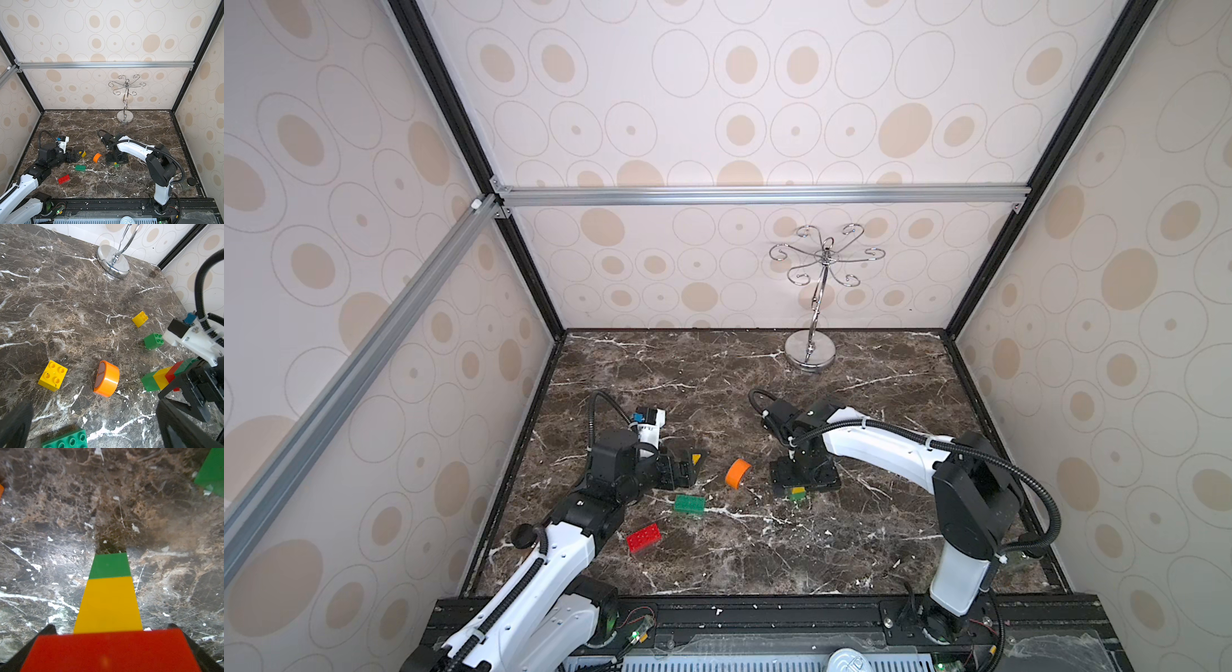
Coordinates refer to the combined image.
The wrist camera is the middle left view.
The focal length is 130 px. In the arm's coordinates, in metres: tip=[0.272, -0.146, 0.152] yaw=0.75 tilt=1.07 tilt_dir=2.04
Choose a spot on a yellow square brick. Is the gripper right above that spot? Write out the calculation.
Yellow square brick: at (52, 375)
Spot straight below the gripper: (54, 411)
Gap right in the image: about -0.017 m
Gap up in the image: about 0.043 m
Image right, in the arm's axes = (cos(yaw), sin(yaw)) = (cos(0.75), sin(0.75)) = (0.732, 0.682)
Image up, in the arm's axes = (-sin(yaw), cos(yaw)) = (-0.682, 0.732)
Move = gap right * image right + gap up * image up = -0.017 * (0.732, 0.682) + 0.043 * (-0.682, 0.732) = (-0.042, 0.020) m
Goal = tip + move = (0.272, -0.146) + (-0.042, 0.020) = (0.230, -0.126) m
Length of the move = sqrt((-0.042)^2 + 0.020^2) = 0.047 m
Lined up (within 0.02 m)? 0.047 >= 0.02, so no
